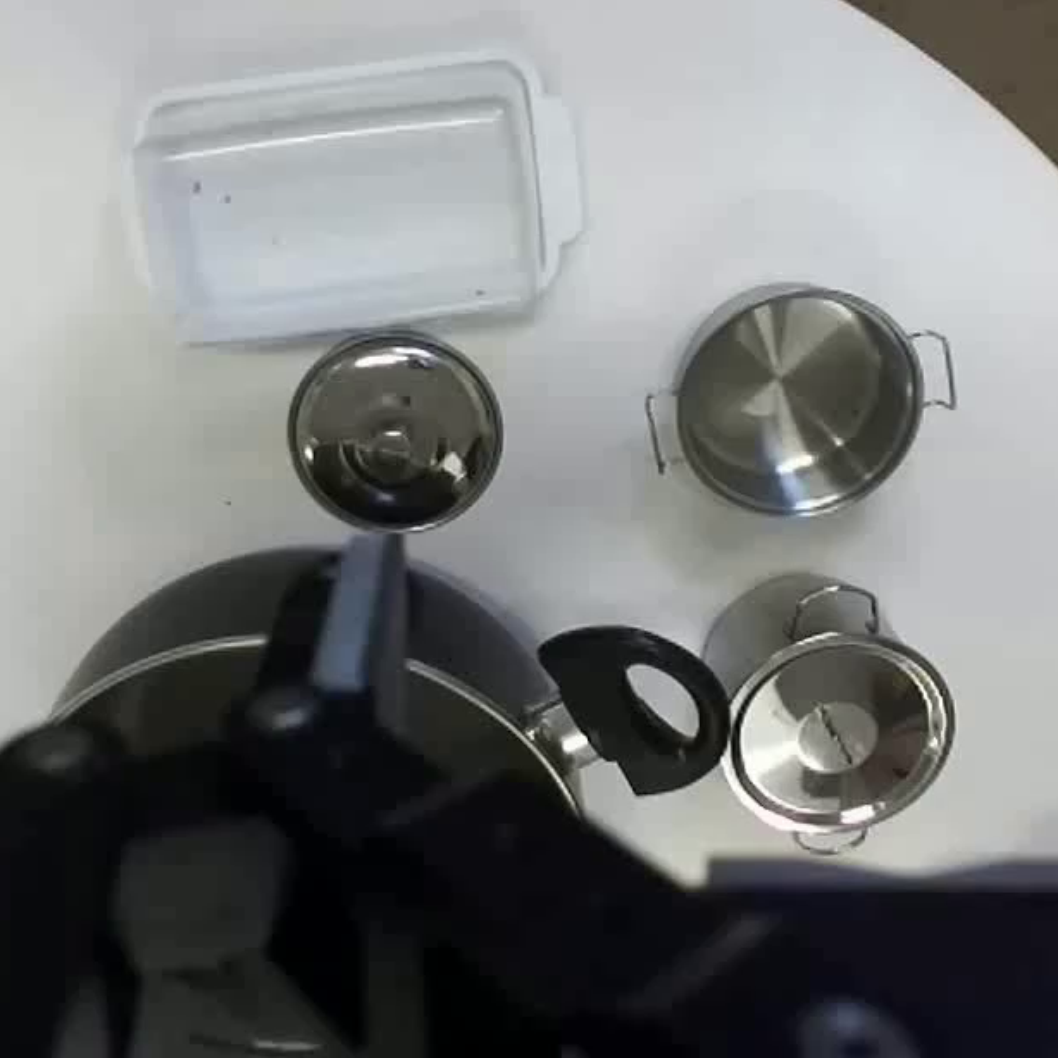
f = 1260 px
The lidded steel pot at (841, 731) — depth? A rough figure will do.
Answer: 54 centimetres.
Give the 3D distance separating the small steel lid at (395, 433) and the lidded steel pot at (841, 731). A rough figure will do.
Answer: 23 centimetres.
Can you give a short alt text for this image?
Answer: A robot gripper reaches over a pale table holding pots, a round metal lid and a rectangular dish.
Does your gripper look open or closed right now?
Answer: My gripper appears to be open, with its two fingers apart.
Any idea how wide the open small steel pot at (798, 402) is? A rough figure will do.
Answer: 10 centimetres.
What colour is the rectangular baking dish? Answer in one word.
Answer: White
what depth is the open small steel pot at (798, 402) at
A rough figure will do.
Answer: 54 centimetres.
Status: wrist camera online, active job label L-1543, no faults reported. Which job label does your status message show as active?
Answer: The active job label is L-1543.
